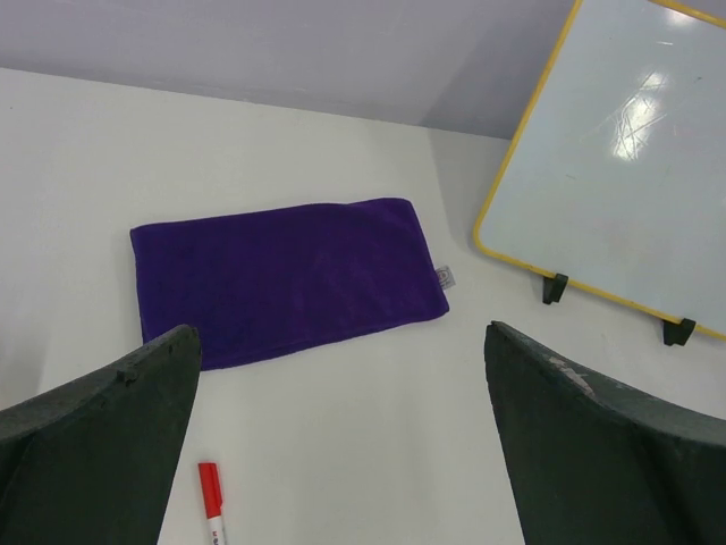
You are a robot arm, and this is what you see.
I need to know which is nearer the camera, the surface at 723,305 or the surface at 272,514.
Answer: surface at 272,514
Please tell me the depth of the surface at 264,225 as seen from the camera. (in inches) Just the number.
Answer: 19.4
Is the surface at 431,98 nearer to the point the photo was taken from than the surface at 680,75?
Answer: no
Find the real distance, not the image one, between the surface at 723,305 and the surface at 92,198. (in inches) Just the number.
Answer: 26.6
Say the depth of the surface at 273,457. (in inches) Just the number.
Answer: 15.7
